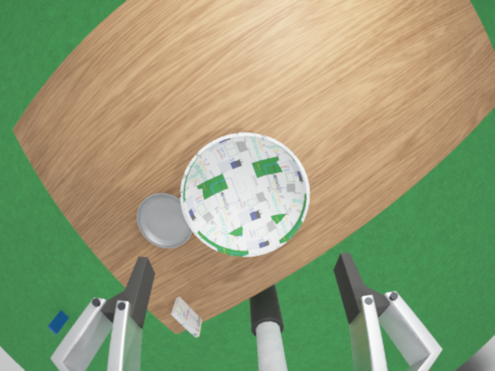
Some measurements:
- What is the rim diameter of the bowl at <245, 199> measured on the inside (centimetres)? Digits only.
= 22
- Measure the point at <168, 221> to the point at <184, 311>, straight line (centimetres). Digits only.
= 24
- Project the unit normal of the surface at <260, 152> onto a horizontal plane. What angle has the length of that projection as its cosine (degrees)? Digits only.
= 49
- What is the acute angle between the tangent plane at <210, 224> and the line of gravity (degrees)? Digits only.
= 37
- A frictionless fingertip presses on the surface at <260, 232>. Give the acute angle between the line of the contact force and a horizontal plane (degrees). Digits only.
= 40
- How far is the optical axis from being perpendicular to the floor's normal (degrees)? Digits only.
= 76
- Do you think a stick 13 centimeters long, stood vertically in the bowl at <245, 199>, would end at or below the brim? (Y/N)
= N
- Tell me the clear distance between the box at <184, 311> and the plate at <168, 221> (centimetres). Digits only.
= 15
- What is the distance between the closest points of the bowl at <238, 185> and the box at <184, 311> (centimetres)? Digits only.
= 22
